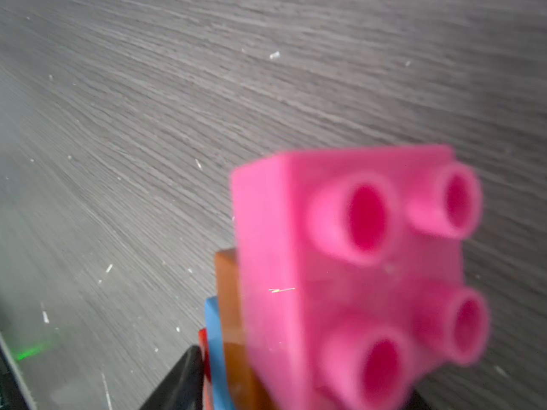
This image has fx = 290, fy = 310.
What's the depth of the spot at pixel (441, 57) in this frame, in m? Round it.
0.07
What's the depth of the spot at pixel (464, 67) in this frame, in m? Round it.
0.07
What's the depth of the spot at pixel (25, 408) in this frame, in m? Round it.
0.31
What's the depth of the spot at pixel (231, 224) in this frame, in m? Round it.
0.12
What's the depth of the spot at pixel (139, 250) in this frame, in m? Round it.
0.17
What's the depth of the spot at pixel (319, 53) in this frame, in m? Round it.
0.09
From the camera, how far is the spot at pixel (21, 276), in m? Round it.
0.29
